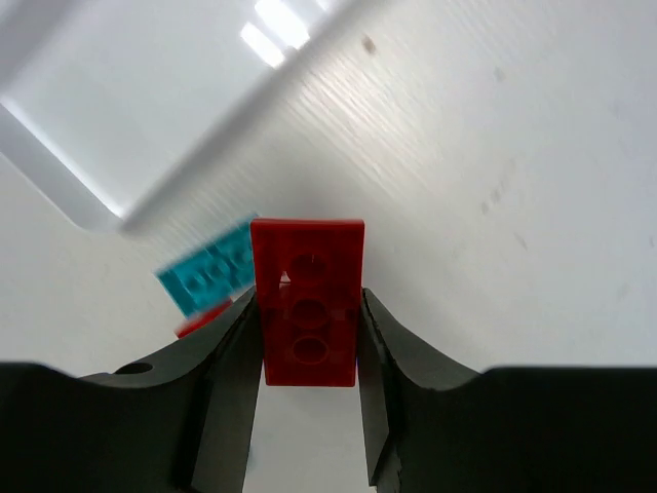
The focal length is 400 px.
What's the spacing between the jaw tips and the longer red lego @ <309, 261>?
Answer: 0.023 metres
